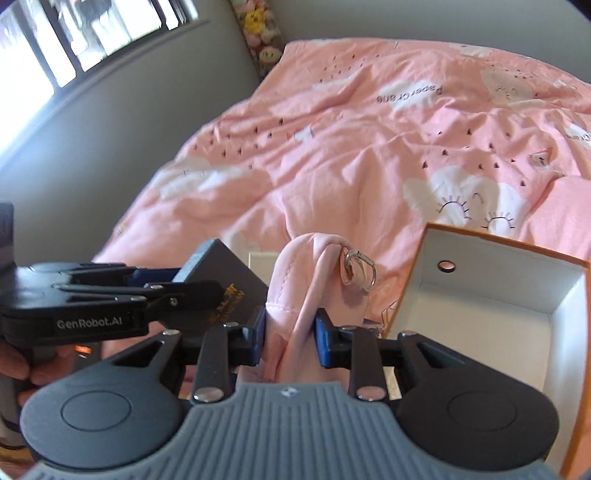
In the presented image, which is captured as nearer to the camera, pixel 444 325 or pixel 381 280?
pixel 444 325

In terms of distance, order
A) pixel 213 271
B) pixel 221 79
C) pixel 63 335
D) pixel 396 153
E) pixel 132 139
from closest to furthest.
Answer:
pixel 63 335 → pixel 213 271 → pixel 396 153 → pixel 132 139 → pixel 221 79

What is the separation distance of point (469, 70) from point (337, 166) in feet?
1.789

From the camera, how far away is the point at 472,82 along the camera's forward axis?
1.687ft

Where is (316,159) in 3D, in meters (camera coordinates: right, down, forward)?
(0.046, -0.159, 0.477)

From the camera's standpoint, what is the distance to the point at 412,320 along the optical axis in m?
0.326

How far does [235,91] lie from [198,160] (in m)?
1.516

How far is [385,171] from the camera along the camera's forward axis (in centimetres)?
42.0

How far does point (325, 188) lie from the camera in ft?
1.365

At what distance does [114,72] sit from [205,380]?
1.621m

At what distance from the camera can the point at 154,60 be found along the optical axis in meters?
1.178

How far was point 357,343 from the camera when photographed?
0.086 metres

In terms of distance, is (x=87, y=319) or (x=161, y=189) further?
(x=161, y=189)

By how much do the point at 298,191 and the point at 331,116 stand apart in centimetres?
29.2

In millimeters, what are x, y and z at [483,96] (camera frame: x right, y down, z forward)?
(511, -403, 517)

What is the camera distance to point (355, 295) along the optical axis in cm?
16.2

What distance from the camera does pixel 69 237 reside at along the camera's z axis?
1.064 meters

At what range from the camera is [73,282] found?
14.7 centimetres

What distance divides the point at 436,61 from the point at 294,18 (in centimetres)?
159.2

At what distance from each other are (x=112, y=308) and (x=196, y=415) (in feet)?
0.304

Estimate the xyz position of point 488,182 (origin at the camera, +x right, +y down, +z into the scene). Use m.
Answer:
(0.336, -0.113, 0.374)

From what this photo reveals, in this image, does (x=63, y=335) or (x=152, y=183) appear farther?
(x=152, y=183)

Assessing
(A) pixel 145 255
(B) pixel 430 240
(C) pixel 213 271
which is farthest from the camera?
(A) pixel 145 255
